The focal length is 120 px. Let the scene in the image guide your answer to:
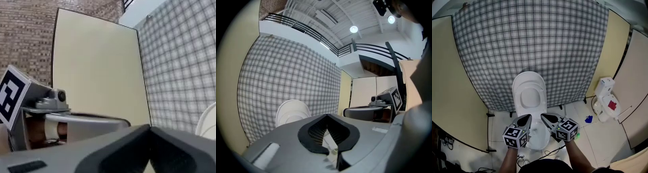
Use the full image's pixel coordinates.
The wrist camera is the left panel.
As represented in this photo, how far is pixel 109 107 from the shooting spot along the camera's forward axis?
104.8 centimetres

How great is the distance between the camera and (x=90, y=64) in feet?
3.281

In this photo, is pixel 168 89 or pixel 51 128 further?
pixel 168 89

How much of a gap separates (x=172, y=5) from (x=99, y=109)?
1.039m

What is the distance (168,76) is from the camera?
0.861 m

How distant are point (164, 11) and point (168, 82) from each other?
62.4cm

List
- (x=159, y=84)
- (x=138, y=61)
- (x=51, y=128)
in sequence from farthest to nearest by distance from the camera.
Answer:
(x=138, y=61), (x=159, y=84), (x=51, y=128)

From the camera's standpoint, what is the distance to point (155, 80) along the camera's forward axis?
104.6cm

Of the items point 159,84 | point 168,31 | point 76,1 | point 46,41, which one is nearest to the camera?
point 168,31

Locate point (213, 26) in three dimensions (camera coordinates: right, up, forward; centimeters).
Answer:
(57.4, 33.2, 43.5)

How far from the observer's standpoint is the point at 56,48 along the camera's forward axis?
87.9 centimetres

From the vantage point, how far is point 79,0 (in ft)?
8.437

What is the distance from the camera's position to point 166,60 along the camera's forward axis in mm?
865

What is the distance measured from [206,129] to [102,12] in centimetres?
325.1

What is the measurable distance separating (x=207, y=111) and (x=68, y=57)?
0.956 meters

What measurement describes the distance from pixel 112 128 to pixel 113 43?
107.6 cm

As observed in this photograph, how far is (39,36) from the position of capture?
224.8cm

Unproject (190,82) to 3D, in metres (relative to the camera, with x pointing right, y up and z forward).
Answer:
(0.539, 0.011, 0.664)

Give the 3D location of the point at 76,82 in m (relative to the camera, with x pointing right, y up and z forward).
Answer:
(-0.240, 0.027, 0.933)

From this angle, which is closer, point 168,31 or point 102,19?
point 168,31

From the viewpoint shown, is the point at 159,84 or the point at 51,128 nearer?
the point at 51,128

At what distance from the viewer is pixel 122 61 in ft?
3.778

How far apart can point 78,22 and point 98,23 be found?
190 mm
